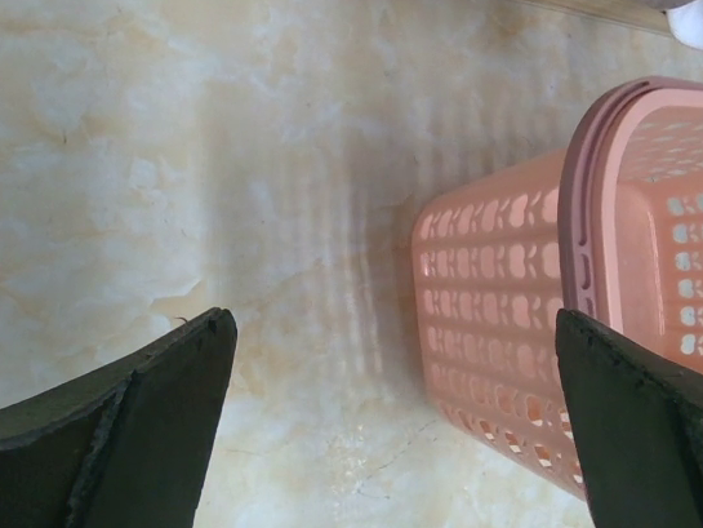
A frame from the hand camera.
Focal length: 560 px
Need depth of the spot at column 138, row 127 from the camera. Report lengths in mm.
The camera is 309 mm from the spot at column 138, row 127.
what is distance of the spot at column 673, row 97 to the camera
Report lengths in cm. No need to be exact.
About 21 cm.
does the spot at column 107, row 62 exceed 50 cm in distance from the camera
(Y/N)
N.
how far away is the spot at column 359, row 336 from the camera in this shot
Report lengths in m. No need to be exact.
Depth: 0.35 m.
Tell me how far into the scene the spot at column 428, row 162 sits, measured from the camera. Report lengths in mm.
I'd estimate 384 mm.
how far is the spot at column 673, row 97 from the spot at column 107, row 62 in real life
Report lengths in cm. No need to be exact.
Somewhere around 28 cm.
